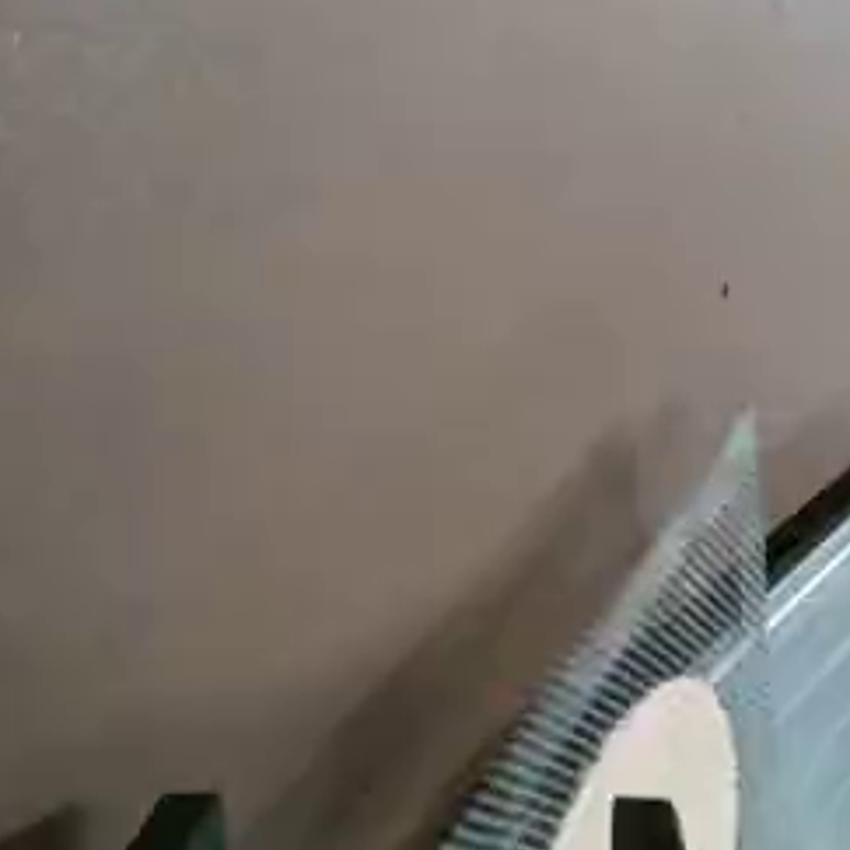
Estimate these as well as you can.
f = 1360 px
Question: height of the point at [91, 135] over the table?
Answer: ~0.0 inches

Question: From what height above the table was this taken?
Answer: ~5.0 inches

